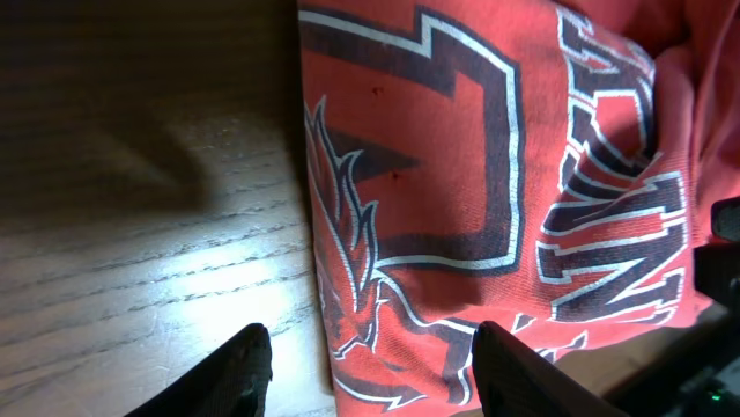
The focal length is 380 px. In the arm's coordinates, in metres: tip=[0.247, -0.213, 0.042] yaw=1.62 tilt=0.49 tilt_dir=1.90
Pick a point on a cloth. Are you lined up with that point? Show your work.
Cloth: pixel (523, 125)
Spot straight below the gripper: (338, 302)
Gap right in the image ≈ 0.046 m
Gap up in the image ≈ 0.052 m
Image right, in the arm's axes = (cos(yaw), sin(yaw)) = (cos(1.62), sin(1.62)) = (-0.049, 0.999)
Image up, in the arm's axes = (-sin(yaw), cos(yaw)) = (-0.999, -0.049)
Move = gap right × image right + gap up × image up = 0.046 × (-0.049, 0.999) + 0.052 × (-0.999, -0.049) = (-0.054, 0.043) m
Target = tip + move = (0.247, -0.213) + (-0.054, 0.043) = (0.193, -0.170) m
Distance to move = √((-0.054)² + 0.043²) = 0.069 m
Lined up (within 0.02 m)? 0.069 ≥ 0.02, so no
